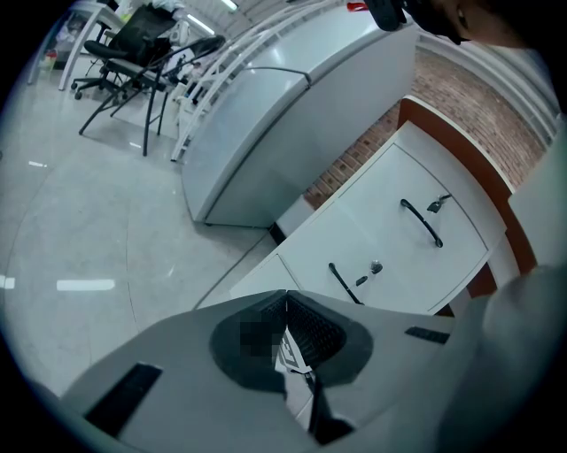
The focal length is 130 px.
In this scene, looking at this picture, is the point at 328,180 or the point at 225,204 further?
the point at 328,180

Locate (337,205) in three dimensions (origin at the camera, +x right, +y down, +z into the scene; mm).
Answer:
(107, -40, 265)

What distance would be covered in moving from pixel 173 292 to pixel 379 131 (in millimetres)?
1269

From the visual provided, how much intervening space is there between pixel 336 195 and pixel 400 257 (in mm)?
174

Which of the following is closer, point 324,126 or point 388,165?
point 388,165

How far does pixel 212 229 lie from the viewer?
1.870ft

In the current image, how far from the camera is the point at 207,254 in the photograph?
469mm

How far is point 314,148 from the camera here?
0.55m

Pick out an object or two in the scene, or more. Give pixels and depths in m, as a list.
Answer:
- drawer fronts (390, 257): 0.203 m
- grey cabinet (291, 116): 0.360 m

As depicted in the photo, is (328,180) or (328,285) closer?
(328,285)

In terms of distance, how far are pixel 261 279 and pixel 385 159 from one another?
0.41 metres

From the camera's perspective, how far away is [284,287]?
1.028 ft

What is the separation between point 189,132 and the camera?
0.60 metres

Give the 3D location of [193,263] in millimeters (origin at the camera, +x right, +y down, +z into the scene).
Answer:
(-316, 133, 401)

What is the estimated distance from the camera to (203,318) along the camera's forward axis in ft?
0.17

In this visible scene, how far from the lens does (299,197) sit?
33.54 inches

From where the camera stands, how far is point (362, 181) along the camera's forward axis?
0.794 feet

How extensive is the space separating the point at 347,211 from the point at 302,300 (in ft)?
0.70
